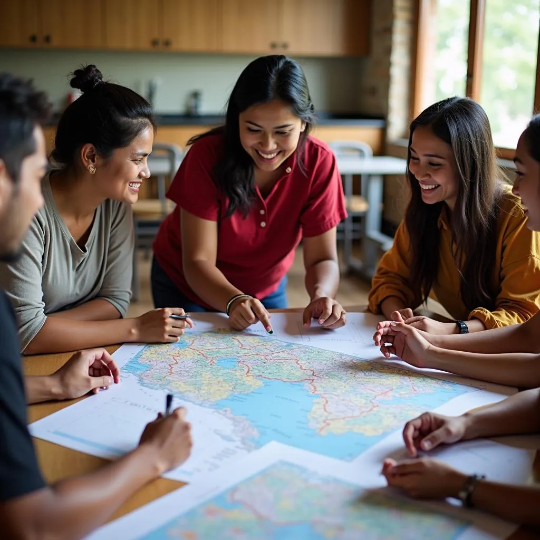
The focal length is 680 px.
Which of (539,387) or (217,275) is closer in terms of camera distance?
(539,387)

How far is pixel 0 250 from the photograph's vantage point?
0.94 m

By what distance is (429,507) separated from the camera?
3.10 feet

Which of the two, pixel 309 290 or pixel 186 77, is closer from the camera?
pixel 309 290

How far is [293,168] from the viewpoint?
6.61ft

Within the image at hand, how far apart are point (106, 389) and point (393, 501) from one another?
62 cm

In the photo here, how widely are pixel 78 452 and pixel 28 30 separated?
5261 millimetres

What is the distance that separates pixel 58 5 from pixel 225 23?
138cm

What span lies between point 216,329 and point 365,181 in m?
3.66

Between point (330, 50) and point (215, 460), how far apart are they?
220 inches

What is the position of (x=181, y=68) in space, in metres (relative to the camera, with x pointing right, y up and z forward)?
(-0.80, 1.83, 6.16)

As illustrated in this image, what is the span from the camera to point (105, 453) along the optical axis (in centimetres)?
108

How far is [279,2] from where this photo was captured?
592cm

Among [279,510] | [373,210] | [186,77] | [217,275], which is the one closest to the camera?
[279,510]

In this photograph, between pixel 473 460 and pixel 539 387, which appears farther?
pixel 539 387

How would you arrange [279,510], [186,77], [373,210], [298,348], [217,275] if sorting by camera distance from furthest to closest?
[186,77] > [373,210] > [217,275] > [298,348] > [279,510]

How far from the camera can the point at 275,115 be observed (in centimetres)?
181

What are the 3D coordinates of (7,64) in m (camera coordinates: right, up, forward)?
(-2.27, 1.78, 5.86)

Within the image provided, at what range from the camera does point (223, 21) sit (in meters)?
5.81

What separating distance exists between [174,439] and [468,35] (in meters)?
4.46

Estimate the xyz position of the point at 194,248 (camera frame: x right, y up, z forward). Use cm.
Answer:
(-22, 6, 195)

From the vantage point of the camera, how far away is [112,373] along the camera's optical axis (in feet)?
4.43

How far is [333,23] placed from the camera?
607 cm
